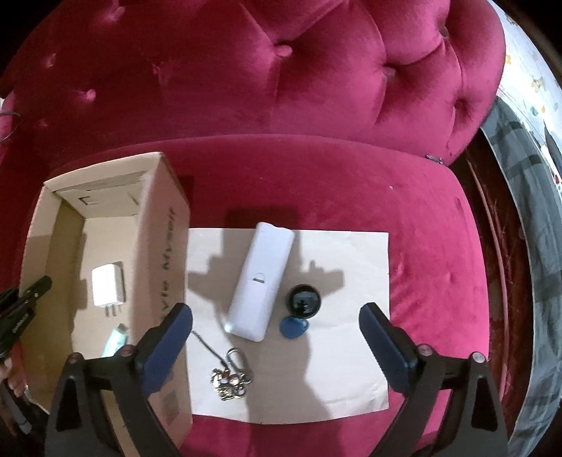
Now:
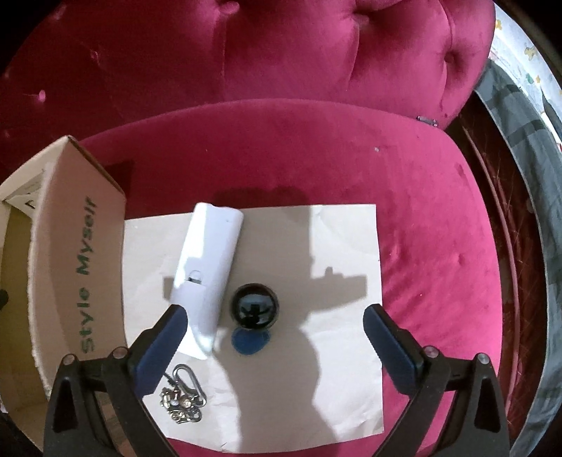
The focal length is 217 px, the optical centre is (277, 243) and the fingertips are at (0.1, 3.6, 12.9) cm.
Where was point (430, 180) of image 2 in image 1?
[432, 212]
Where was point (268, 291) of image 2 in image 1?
[315, 290]
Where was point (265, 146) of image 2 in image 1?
[307, 179]
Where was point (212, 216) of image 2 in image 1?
[272, 233]
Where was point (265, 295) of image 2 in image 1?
[313, 292]
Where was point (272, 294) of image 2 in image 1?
[317, 292]
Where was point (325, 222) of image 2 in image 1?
[352, 243]
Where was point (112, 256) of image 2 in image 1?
[181, 256]
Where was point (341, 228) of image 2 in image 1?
[363, 247]
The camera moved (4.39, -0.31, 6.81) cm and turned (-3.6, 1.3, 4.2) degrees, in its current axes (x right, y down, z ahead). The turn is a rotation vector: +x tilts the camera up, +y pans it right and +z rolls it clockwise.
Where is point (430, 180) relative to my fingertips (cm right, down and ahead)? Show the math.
Same point in image 1: (432, 212)
Lens distortion: too large to triangulate
Estimated depth ≈ 23.4 cm
Right of the camera ≈ 21.1 cm
Down from the camera ≈ -8.7 cm
Offset = (right, down, depth) − fingertips = (21.1, -8.7, 23.4) − (0.1, 3.6, 12.9) = (21.0, -12.3, 10.5) cm
Would the fingertips close on that exact spot? no
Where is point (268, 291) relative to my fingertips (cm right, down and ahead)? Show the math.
Same point in image 1: (315, 290)
Lens distortion: small
With the camera's turn undone = (315, 290) rotated by (3.6, -1.3, -4.2) degrees = (312, 273)
Disparity in x = 312 − 268 = 44 px
Pixels from centre = 312 − 277 = 35 px
Depth = (focal length × move right − pixels from centre × move ahead) ÷ disparity = (217 × 4.39 − 35 × 6.81) ÷ 44 = (952.63 − 238.35) ÷ 44 = 714.28 ÷ 44 = 16.2 cm
Right of the camera = (x − centre x) × depth ÷ focal length = (268 − 277) × 16.2 ÷ 217 = -0.7 cm
Down from the camera = (y − centre y) × depth ÷ focal length = (291 − 243) × 16.2 ÷ 217 = 3.6 cm
Offset = (right, down, depth) − fingertips = (-0.7, 3.6, 16.2) − (0.1, 3.6, 12.9) = (-0.8, 0.0, 3.3) cm
Would the fingertips close on that exact spot? no
